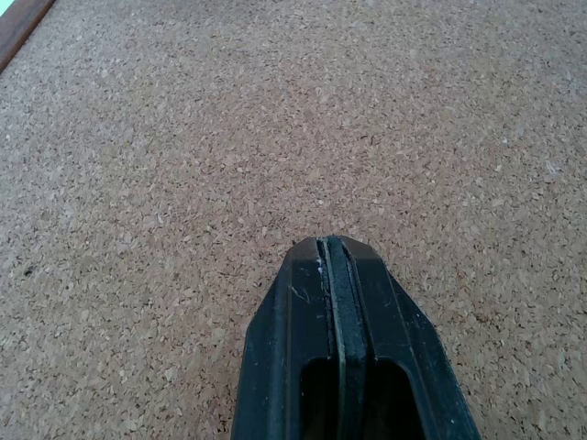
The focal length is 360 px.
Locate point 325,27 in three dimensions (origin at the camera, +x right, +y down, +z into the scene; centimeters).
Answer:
(1.4, -8.5, 15.7)

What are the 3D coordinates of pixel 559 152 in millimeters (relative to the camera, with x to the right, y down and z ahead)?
(89, -23, 120)

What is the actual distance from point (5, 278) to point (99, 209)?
1.33 inches

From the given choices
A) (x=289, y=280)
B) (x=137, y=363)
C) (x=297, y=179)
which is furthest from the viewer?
(x=297, y=179)

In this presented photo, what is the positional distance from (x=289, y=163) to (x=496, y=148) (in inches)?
2.79

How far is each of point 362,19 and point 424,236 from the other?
0.11 meters

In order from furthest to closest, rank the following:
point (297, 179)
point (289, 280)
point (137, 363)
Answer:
point (297, 179)
point (137, 363)
point (289, 280)

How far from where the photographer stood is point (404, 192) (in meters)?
0.12

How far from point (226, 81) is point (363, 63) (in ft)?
0.18

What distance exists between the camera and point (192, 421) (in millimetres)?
89

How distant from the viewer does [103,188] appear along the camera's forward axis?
12.4cm

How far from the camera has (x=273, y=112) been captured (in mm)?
136

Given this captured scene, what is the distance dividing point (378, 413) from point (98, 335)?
7.9 cm

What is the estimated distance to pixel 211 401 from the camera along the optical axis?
0.298ft

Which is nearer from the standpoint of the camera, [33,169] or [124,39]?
[33,169]

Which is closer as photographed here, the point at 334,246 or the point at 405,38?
the point at 334,246

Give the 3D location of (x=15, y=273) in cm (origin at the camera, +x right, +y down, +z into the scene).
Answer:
(-8.6, 1.6, 11.0)

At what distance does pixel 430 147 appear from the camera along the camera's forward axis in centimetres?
12.4

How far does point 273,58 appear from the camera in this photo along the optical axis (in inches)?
5.89

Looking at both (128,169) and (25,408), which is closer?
(25,408)

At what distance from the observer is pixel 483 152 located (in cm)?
12.2

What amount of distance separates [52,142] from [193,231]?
71mm

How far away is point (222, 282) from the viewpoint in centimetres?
10.5
